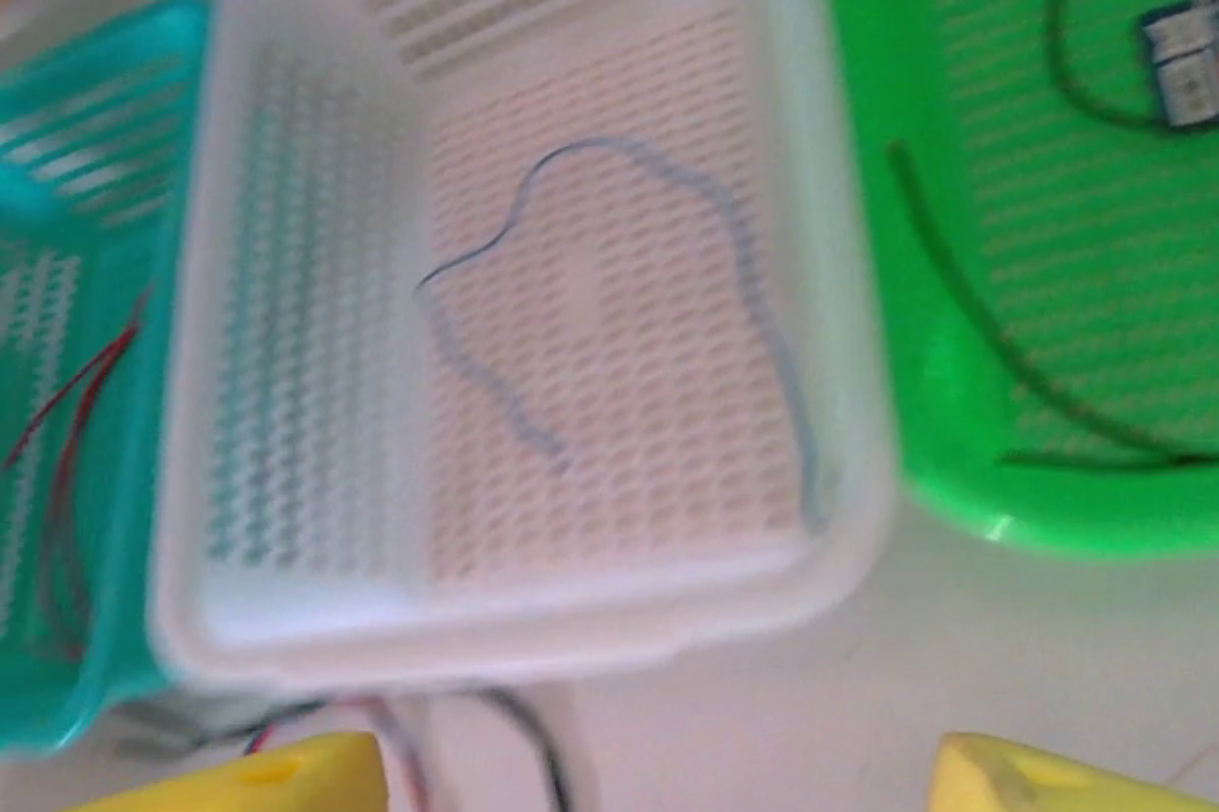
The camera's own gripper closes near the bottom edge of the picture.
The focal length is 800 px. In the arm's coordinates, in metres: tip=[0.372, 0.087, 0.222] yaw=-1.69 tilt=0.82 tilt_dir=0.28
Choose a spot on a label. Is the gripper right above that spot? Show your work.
Label: pixel (1209, 49)
Where the gripper would land: (881, 734)
Gap right in the image ≈ 0.133 m
Gap up in the image ≈ 0.236 m
Image right, in the arm's axes = (cos(yaw), sin(yaw)) = (cos(-1.69), sin(-1.69)) = (-0.119, -0.993)
Image up, in the arm's axes = (-sin(yaw), cos(yaw)) = (0.993, -0.119)
Move = gap right · image right + gap up · image up = 0.133 · (-0.119, -0.993) + 0.236 · (0.993, -0.119) = (0.219, -0.160) m
New position = tip + move = (0.372, 0.087) + (0.219, -0.160) = (0.591, -0.073) m
Distance to move = √(0.219² + (-0.160)²) = 0.271 m
Lined up (within 0.02 m)? 0.271 ≥ 0.02, so no
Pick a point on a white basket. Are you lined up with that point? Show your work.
White basket: pixel (526, 469)
Where the gripper would land: (881, 734)
Gap right in the image ≈ -0.146 m
Gap up in the image ≈ 0.111 m
Image right, in the arm's axes = (cos(yaw), sin(yaw)) = (cos(-1.69), sin(-1.69)) = (-0.119, -0.993)
Image up, in the arm's axes = (-sin(yaw), cos(yaw)) = (0.993, -0.119)
Move = gap right · image right + gap up · image up = -0.146 · (-0.119, -0.993) + 0.111 · (0.993, -0.119) = (0.128, 0.132) m
New position = tip + move = (0.372, 0.087) + (0.128, 0.132) = (0.500, 0.219) m
Distance to move = √(0.128² + 0.132²) = 0.184 m
Lined up (within 0.02 m)? 0.184 ≥ 0.02, so no
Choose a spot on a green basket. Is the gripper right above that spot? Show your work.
Green basket: pixel (1128, 255)
Where the gripper would land: (881, 734)
Gap right in the image ≈ 0.098 m
Gap up in the image ≈ 0.164 m
Image right, in the arm's axes = (cos(yaw), sin(yaw)) = (cos(-1.69), sin(-1.69)) = (-0.119, -0.993)
Image up, in the arm's axes = (-sin(yaw), cos(yaw)) = (0.993, -0.119)
Move = gap right · image right + gap up · image up = 0.098 · (-0.119, -0.993) + 0.164 · (0.993, -0.119) = (0.151, -0.117) m
New position = tip + move = (0.372, 0.087) + (0.151, -0.117) = (0.523, -0.030) m
Distance to move = √(0.151² + (-0.117)²) = 0.191 m
Lined up (within 0.02 m)? 0.191 ≥ 0.02, so no
